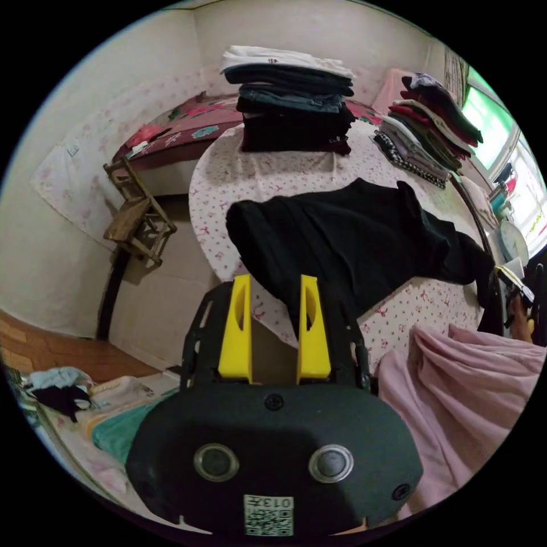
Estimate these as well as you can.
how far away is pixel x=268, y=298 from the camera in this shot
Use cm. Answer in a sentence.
Along the camera's viewing axis, pixel x=268, y=298 is 30.3 centimeters out.

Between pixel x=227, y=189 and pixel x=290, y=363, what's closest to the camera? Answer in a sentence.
Between pixel x=227, y=189 and pixel x=290, y=363, the one closer to the camera is pixel x=227, y=189.

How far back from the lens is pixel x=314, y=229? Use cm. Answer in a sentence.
The camera sees pixel x=314, y=229 at a depth of 27.4 centimeters.

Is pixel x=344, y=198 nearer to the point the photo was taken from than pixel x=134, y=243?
Yes.

